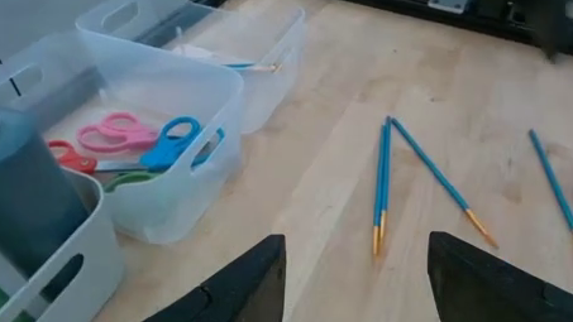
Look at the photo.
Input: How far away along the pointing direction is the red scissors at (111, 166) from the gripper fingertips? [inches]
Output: It's 10 inches.
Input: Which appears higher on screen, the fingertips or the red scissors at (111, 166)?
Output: The red scissors at (111, 166) is higher in the picture.
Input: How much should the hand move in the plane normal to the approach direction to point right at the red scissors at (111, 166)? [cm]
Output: Move 19 centimetres to the left and 6 centimetres down.
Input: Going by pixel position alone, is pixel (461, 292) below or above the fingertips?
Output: In the photo, pixel (461, 292) is below the fingertips.
